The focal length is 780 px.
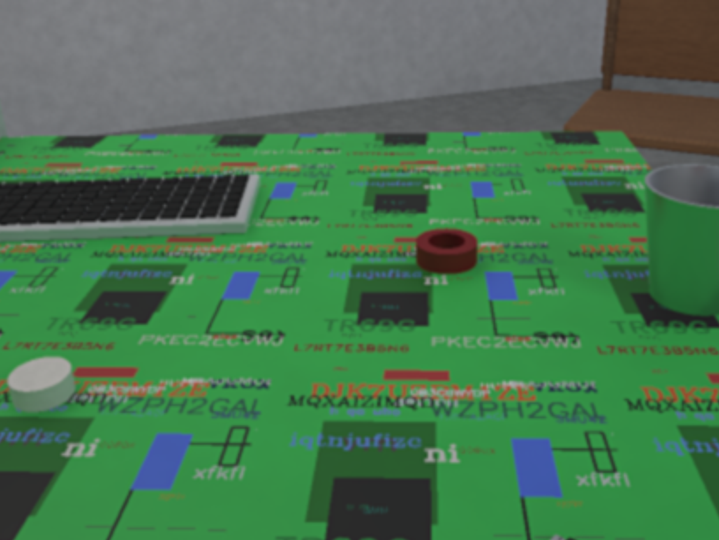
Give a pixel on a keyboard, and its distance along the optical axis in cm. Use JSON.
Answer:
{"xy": [101, 209], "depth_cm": 76.9}

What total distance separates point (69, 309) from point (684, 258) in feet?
1.551

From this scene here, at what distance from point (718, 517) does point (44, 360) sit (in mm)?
421

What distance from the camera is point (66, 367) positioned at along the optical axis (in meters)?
0.524

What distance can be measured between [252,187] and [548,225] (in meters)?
0.305

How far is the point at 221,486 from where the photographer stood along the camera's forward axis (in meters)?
0.443

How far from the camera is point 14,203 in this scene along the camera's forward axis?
790mm

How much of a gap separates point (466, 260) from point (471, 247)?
0.012 meters

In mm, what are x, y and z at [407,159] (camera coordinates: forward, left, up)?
(921, -58, 131)

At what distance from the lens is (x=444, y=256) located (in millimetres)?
649

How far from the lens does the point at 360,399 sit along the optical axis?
50.8 centimetres

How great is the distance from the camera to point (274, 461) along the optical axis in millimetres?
459

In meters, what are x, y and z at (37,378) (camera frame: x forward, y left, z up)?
(0.515, 0.208, -0.070)

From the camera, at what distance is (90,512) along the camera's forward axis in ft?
1.409

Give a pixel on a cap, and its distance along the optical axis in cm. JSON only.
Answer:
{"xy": [41, 383], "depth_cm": 50.9}

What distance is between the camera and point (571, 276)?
0.646 m
